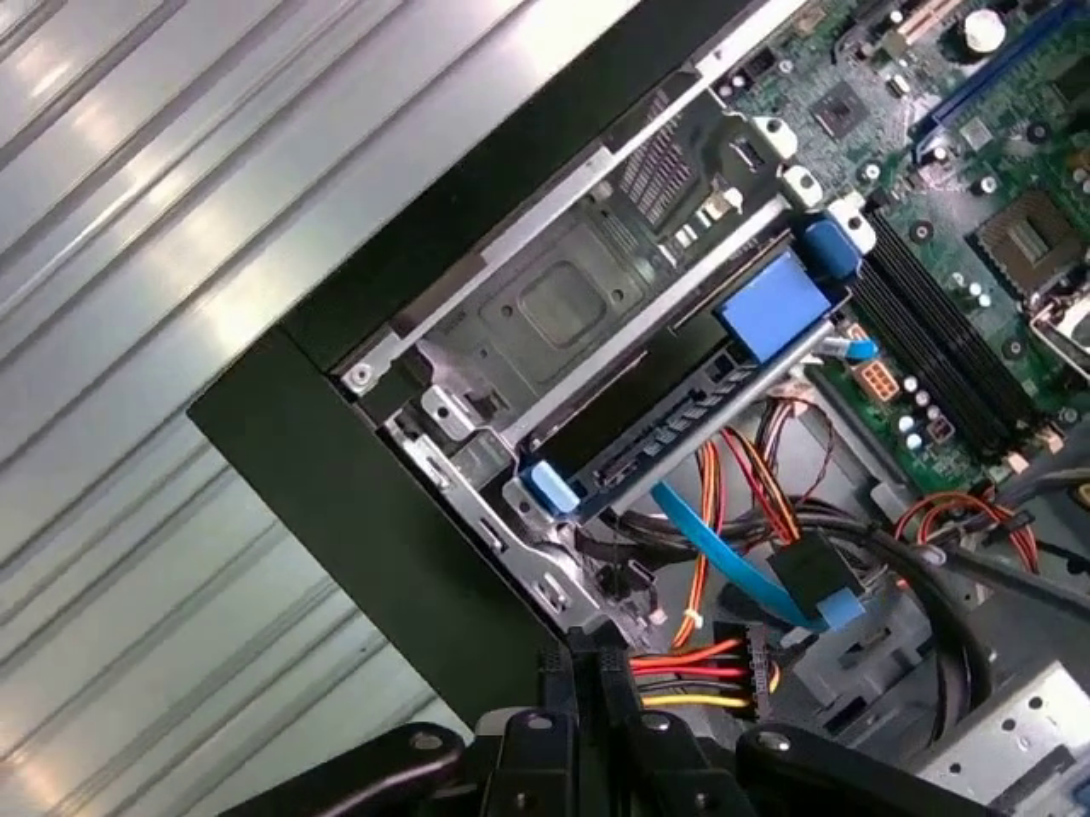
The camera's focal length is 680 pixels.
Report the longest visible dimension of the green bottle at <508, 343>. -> Not in frame.
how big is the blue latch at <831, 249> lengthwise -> 0.7 inches.
